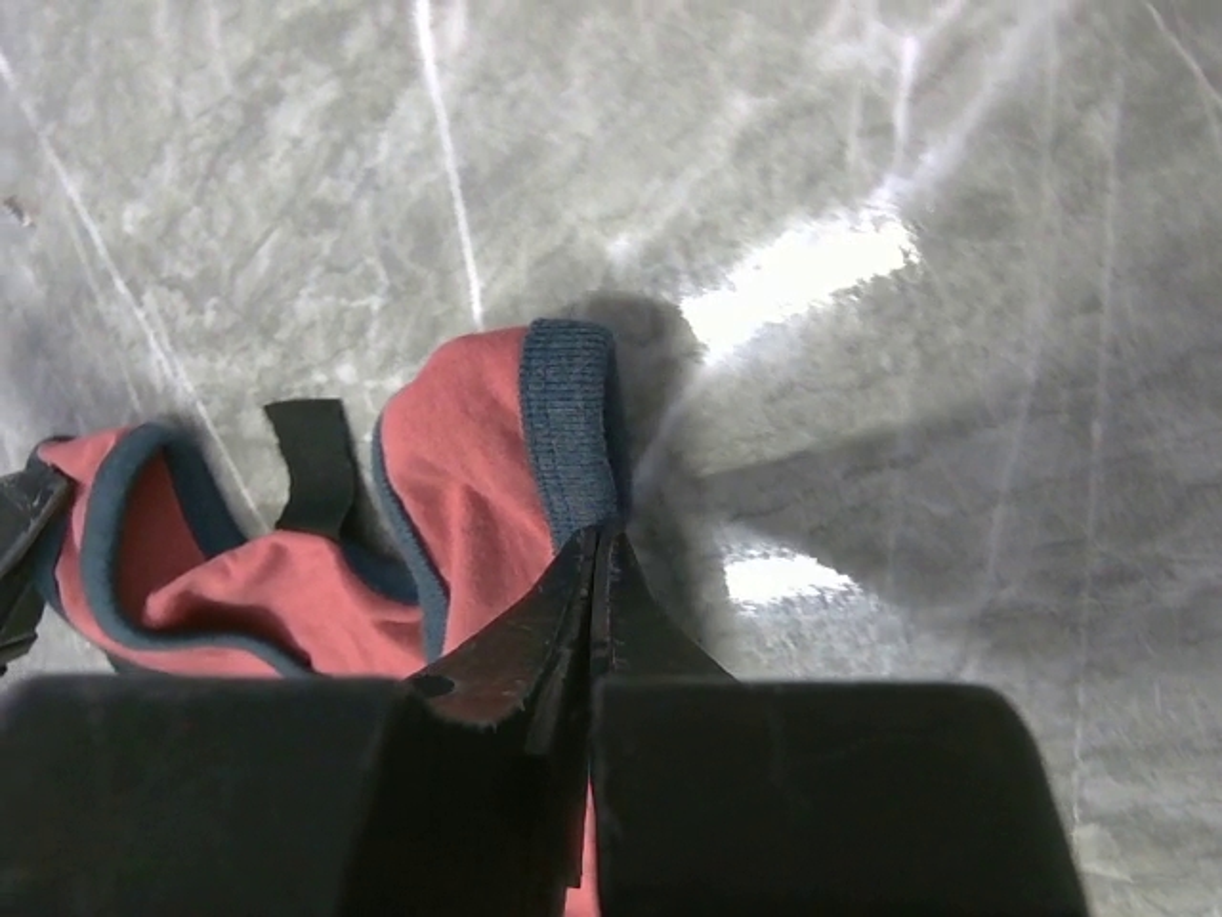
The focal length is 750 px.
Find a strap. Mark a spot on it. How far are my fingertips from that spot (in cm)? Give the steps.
Where the fingertips would meet: pixel (598, 548), depth ~ 14.9 cm
Strap: pixel (312, 425), depth ~ 22.5 cm
Ahead = object depth - fingertip depth = 22.5 - 14.9 = 7.6 cm
Right of the fingertips ~ -8.9 cm
Down from the fingertips ~ -2.7 cm
Total distance = sqrt(ahead**2 + right**2 + down**2) = sqrt(7.6**2 + (-8.9)**2 + (-2.7)**2) = 12.0 cm
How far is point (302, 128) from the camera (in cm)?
18.9
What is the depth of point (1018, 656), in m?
0.129
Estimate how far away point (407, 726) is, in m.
0.036
